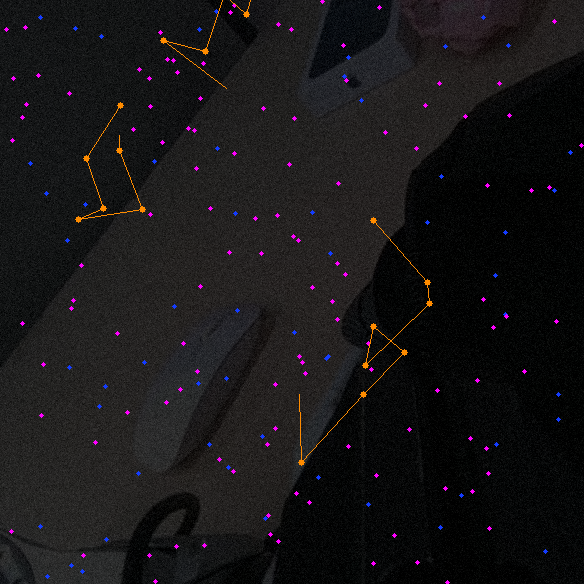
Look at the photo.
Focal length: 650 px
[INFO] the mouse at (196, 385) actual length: 11 cm
